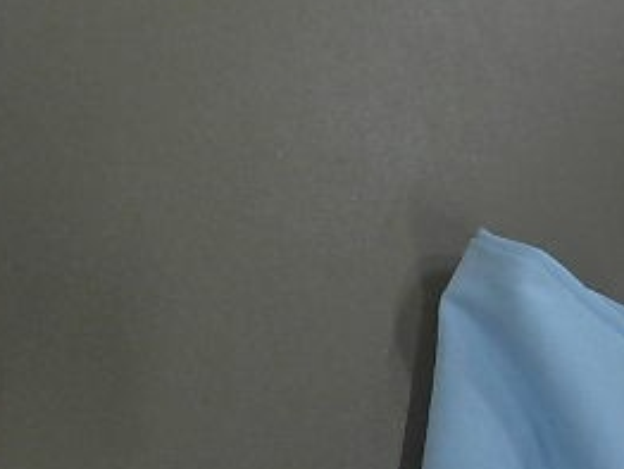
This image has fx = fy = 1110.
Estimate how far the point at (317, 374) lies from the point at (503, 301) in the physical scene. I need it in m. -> Somewhere around 0.059 m.
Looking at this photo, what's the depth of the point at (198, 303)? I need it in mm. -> Approximately 260 mm.
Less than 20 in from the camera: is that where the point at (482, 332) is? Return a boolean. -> true
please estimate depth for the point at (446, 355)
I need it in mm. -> The point at (446, 355) sits about 283 mm away.
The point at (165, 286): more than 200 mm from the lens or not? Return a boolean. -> true
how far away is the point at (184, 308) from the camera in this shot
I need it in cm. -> Estimated at 25.8 cm.
